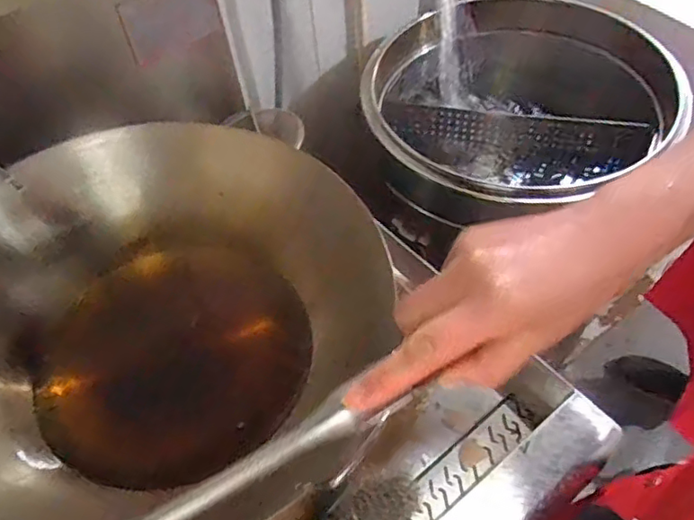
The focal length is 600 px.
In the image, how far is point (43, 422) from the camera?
66.3cm

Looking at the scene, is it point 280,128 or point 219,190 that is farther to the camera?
point 280,128

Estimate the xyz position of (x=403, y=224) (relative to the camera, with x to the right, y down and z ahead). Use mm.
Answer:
(100, -63, 1061)

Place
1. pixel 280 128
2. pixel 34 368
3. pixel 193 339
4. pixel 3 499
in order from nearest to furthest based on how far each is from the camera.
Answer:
1. pixel 3 499
2. pixel 34 368
3. pixel 193 339
4. pixel 280 128

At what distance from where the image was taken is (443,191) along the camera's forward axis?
0.936m

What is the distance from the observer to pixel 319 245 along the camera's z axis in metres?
0.756

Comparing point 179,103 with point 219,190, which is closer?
point 219,190

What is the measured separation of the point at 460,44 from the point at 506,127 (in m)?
0.195

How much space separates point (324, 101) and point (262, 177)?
1.857ft

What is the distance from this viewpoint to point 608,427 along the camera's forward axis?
2.247 ft

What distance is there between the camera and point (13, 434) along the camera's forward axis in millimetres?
642

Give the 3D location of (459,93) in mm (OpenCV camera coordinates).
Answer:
(232, -339, 1246)

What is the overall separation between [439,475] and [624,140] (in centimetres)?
70.3

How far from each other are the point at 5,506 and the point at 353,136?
39.77 inches

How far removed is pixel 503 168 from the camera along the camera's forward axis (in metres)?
1.160

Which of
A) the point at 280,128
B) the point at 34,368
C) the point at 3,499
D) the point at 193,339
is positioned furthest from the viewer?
the point at 280,128

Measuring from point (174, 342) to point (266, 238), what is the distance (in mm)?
176

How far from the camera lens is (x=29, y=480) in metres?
0.566

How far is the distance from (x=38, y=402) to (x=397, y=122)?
79.9 cm

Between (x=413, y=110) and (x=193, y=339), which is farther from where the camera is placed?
(x=413, y=110)

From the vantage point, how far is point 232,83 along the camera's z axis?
1.024 m

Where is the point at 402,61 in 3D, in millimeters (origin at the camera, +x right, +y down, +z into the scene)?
(112, -399, 1231)

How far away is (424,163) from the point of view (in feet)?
3.112
